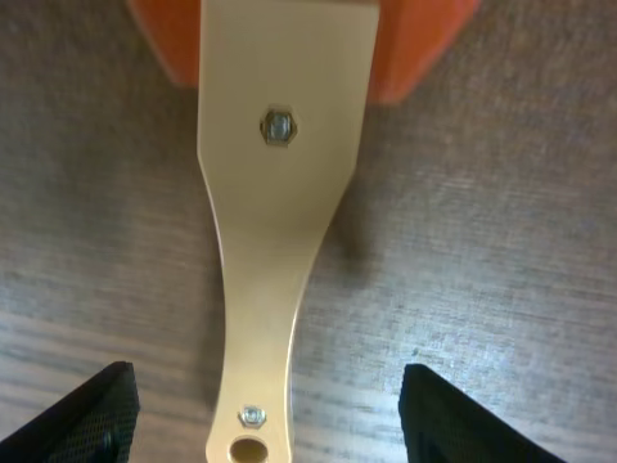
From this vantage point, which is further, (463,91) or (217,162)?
(463,91)

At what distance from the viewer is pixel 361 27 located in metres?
0.074

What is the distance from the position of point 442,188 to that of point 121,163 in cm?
8.4

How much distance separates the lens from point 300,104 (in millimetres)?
79

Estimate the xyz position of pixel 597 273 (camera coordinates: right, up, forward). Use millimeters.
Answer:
(76, -11, 118)

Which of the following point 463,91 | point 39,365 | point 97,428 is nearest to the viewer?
point 97,428

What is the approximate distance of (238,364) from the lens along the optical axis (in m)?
0.106

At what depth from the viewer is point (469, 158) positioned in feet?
0.355

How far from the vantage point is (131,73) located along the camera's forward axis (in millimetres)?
100

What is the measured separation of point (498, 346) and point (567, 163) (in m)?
0.053

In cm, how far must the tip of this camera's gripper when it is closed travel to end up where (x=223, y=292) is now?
3.4

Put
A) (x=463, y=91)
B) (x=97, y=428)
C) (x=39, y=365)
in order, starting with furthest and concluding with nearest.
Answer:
1. (x=39, y=365)
2. (x=463, y=91)
3. (x=97, y=428)

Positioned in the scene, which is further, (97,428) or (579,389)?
(579,389)

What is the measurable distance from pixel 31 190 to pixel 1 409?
0.081 meters

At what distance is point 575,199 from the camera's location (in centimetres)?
11.1

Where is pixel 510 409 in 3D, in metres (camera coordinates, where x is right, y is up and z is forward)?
(0.061, -0.054, 0.132)

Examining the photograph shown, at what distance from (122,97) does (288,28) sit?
0.052 m

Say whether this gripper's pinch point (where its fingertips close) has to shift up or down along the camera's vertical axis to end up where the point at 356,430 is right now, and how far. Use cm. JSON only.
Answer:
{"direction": "down", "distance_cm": 2.9}

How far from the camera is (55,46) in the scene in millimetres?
98

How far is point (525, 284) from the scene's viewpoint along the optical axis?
11.9 cm

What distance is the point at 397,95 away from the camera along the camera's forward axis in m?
0.099

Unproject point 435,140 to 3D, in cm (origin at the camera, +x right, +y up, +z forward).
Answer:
(3.1, 2.2, 10.7)

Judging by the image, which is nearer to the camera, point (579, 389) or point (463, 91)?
point (463, 91)

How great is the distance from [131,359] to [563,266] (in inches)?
5.01

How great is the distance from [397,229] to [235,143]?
0.052m

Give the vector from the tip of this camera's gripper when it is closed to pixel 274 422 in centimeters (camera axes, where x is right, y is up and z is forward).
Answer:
(0.1, -1.8, 1.9)

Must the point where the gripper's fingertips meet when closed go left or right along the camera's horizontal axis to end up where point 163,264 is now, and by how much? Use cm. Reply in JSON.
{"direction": "left", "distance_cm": 3.1}
